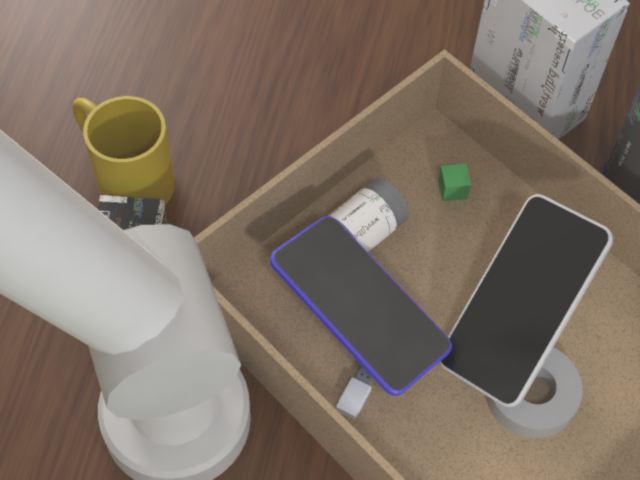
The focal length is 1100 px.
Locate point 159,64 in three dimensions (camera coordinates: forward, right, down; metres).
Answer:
(1.023, -0.149, -0.163)

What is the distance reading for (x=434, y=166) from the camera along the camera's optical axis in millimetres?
969

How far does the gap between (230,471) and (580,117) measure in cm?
44.4

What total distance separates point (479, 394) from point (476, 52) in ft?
0.989

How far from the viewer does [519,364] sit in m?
0.828

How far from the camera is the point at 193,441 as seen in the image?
2.632ft

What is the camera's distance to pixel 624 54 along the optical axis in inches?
41.04

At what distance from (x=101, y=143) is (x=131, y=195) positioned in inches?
2.17

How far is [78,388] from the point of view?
2.816 ft

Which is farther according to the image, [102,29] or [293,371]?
[102,29]

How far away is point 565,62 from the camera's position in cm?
87.2

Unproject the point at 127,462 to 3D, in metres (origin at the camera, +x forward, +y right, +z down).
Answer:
(0.795, -0.139, 0.161)

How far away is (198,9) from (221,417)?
0.432 meters

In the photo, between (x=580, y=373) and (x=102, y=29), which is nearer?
(x=580, y=373)

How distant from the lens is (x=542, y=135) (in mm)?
900

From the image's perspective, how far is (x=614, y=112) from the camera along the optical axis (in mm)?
1007

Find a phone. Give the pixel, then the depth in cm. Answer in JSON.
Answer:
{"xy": [361, 305], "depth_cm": 84.3}

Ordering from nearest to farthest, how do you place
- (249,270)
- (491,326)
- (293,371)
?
1. (293,371)
2. (491,326)
3. (249,270)
